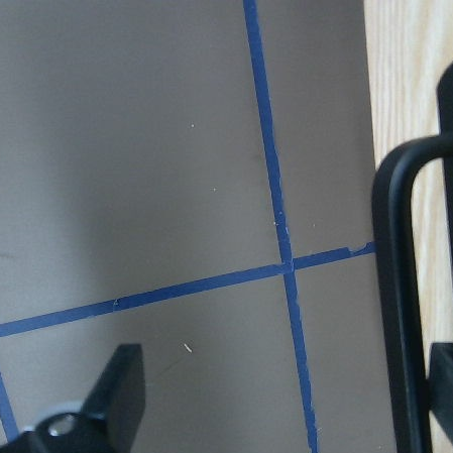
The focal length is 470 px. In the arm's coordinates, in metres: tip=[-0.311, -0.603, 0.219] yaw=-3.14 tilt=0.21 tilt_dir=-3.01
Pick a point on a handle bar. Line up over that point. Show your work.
Handle bar: pixel (394, 303)
Where the gripper would land: (213, 242)
Gap right in the picture ≈ 0.028 m
Gap up in the picture ≈ 0.022 m (measured parallel to the ground, though from here the point appears below the landing spot)
Picture right, in the arm's axes = (cos(yaw), sin(yaw)) = (cos(-3.14), sin(-3.14)) = (-1.000, -0.002)
Picture up, in the arm's axes = (-sin(yaw), cos(yaw)) = (0.002, -1.000)
Move = gap right × picture right + gap up × picture up = 0.028 × (-1.000, -0.002) + 0.022 × (0.002, -1.000) = (-0.028, -0.022) m
Goal = tip + move = (-0.311, -0.603) + (-0.028, -0.022) = (-0.339, -0.625) m
Distance to move = √((-0.028)² + (-0.022)²) = 0.036 m
Lined up to begin with (within 0.02 m)? 0.036 ≥ 0.02, so no
